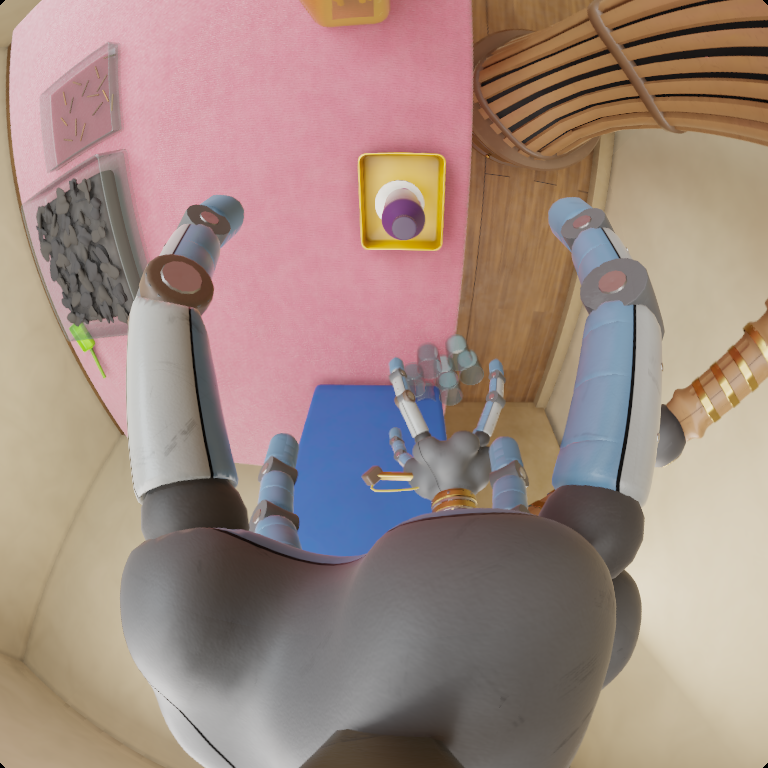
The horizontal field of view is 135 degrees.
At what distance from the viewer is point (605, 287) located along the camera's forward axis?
69mm

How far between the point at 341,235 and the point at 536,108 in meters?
0.789

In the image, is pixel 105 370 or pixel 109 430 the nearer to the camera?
pixel 105 370

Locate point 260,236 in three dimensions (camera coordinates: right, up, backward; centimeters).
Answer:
(-31.3, 37.4, -72.6)

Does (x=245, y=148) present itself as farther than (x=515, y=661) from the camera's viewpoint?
Yes

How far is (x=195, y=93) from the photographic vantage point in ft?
1.515

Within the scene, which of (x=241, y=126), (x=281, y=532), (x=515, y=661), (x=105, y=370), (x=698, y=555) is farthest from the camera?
(x=105, y=370)

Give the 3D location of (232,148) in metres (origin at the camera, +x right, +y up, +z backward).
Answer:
(-0.361, 0.561, -0.573)

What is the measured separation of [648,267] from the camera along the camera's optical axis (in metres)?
0.933

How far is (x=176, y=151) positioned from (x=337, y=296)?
608mm

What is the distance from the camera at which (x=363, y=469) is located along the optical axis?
0.766 meters

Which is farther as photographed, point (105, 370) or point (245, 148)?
point (105, 370)

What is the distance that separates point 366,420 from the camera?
2.928 ft

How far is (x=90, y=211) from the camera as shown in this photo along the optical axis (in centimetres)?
55.3

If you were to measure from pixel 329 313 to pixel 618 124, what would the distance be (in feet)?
3.337

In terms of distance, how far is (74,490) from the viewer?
182.9 cm

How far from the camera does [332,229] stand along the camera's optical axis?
0.718 meters

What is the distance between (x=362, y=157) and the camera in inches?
22.47

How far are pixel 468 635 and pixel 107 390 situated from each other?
1675 mm

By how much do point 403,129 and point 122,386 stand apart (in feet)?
4.613

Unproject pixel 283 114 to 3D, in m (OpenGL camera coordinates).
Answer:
(-0.226, 0.605, -0.529)

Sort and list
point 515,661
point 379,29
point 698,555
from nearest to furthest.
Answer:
1. point 515,661
2. point 379,29
3. point 698,555

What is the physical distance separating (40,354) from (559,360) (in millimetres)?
3782
